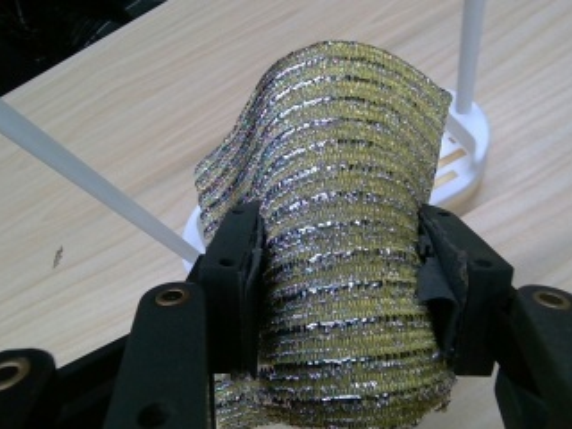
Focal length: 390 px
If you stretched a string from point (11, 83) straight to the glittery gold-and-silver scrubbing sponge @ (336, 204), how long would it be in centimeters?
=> 147.7 cm
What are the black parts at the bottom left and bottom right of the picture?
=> They are the jaws of a gripper.
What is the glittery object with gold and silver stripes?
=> a scouring sponge
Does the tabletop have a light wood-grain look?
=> Yes, the tabletop has a light wood-grain look.
